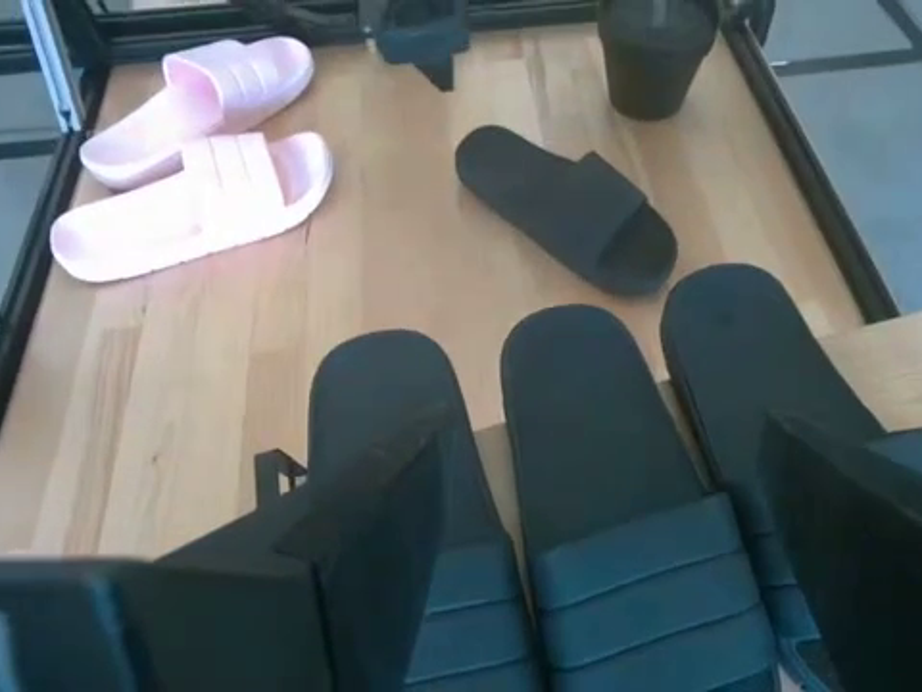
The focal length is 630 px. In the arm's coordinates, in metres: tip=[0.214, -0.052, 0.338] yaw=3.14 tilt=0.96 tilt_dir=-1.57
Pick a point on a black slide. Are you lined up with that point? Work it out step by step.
Black slide: pixel (644, 589)
Where the gripper would land if it went straight down: (587, 598)
Error right in the picture: about 0.019 m
Error up in the picture: about 0.003 m
Picture right, in the arm's axes = (cos(yaw), sin(yaw)) = (cos(3.14), sin(3.14)) = (-1.000, 0.002)
Picture up, in the arm's axes = (-sin(yaw), cos(yaw)) = (-0.002, -1.000)
Move = error right * picture right + error up * picture up = 0.019 * (-1.000, 0.002) + 0.003 * (-0.002, -1.000) = (-0.019, -0.003) m
New position = tip + move = (0.214, -0.052) + (-0.019, -0.003) = (0.195, -0.055) m
Length of the move = sqrt((-0.019)^2 + (-0.003)^2) = 0.019 m
Lined up (within 0.02 m)? 0.019 < 0.02, so yes
